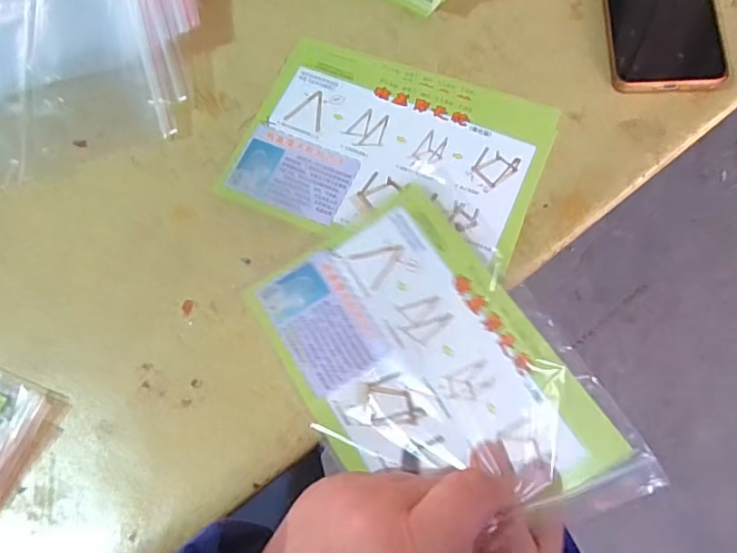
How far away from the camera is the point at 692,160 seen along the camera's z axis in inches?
47.30

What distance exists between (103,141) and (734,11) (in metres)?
0.49

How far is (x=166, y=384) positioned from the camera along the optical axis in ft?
1.13

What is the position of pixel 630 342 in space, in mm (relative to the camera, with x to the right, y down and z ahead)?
(505, 127, 1045)

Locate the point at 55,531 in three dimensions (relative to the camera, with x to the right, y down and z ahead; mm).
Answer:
(-184, 150, 320)

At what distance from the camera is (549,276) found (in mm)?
1133

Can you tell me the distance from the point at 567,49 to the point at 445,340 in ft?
0.81

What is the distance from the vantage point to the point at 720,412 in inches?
39.74

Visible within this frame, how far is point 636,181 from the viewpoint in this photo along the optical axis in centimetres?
37.2

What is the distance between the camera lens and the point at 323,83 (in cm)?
41.4

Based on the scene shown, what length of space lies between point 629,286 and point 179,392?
95.6 centimetres

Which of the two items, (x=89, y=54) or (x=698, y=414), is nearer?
(x=89, y=54)

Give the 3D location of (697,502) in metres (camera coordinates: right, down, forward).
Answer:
(0.611, 0.420, 1.006)

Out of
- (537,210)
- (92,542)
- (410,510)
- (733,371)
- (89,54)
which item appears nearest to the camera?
(410,510)

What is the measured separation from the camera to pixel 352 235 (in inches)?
14.54

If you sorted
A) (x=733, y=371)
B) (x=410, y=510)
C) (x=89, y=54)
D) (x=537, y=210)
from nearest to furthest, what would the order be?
(x=410, y=510) → (x=537, y=210) → (x=89, y=54) → (x=733, y=371)

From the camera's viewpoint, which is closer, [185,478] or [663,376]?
[185,478]

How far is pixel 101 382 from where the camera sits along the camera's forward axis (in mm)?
347

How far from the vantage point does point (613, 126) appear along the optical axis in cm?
38.9

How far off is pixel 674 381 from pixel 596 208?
32.82 inches

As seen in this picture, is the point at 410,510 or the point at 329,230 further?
the point at 329,230

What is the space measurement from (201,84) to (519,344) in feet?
1.00

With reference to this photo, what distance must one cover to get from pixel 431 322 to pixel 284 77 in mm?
222
